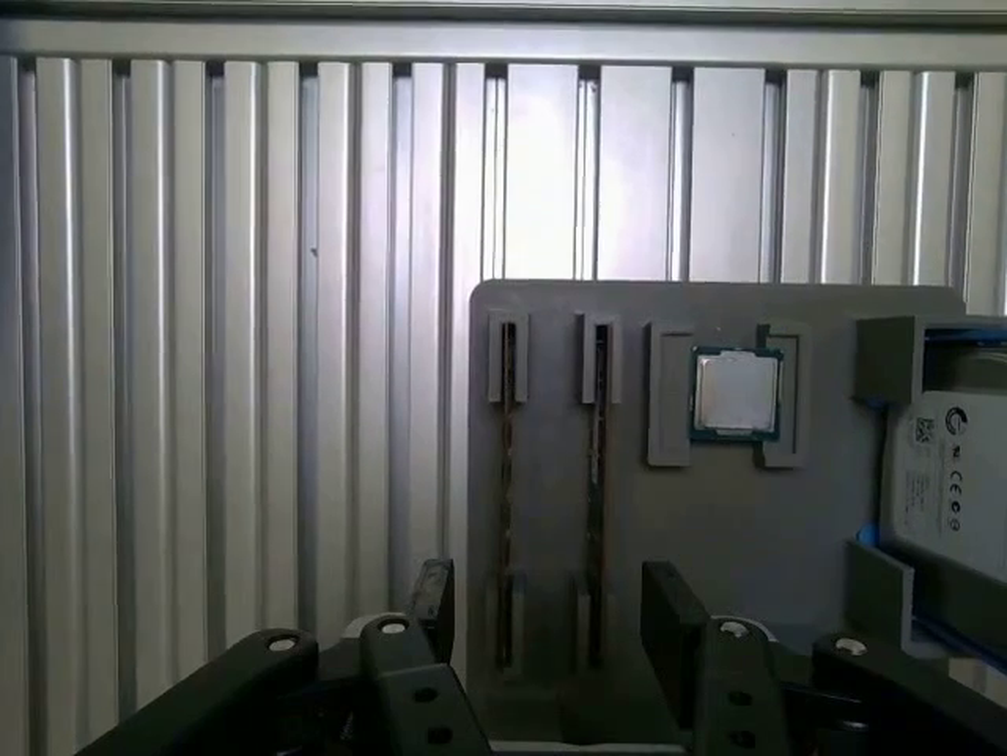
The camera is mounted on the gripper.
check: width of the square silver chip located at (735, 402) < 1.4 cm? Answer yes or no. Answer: no
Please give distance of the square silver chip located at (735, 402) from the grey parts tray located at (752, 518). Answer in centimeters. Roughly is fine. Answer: 5 cm
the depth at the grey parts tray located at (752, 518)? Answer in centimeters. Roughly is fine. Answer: 26 cm
